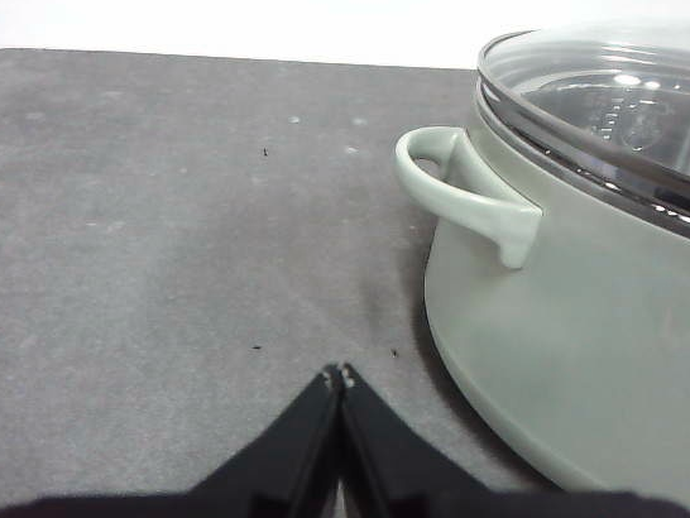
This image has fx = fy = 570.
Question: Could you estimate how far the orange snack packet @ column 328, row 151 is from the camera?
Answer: Can't see any orange snack packet

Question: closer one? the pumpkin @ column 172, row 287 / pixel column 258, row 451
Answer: No pumpkin in this image

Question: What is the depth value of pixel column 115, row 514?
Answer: About 2.1 inches

